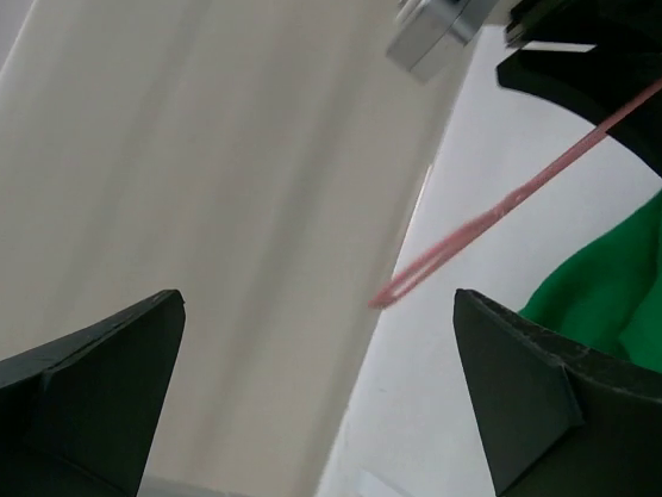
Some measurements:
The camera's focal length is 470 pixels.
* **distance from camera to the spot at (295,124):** 0.661 meters
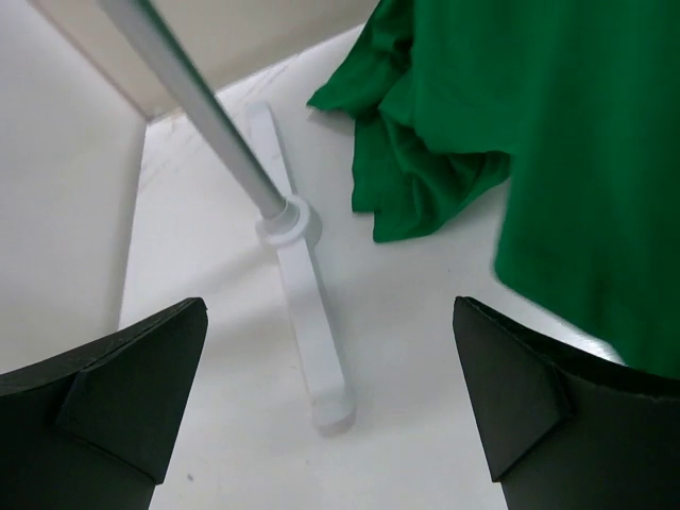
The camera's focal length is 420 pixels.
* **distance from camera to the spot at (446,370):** 0.300 meters
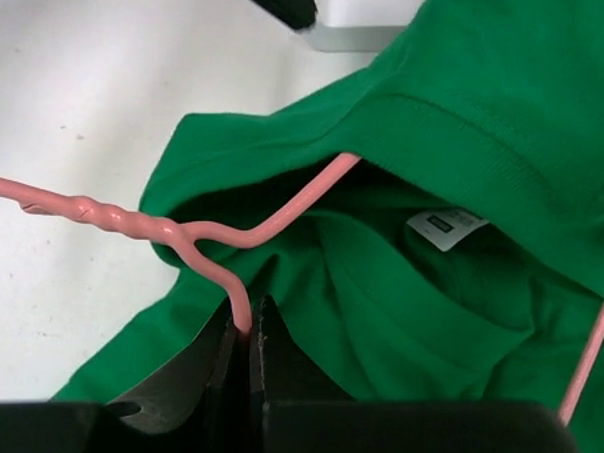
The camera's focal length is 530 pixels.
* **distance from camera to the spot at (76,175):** 0.303 meters
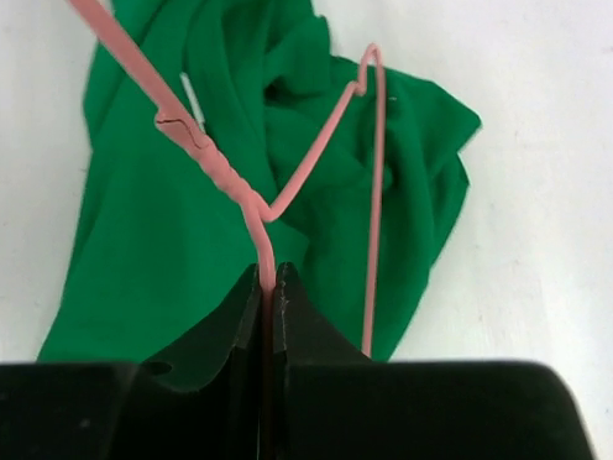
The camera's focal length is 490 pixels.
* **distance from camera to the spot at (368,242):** 0.310 meters
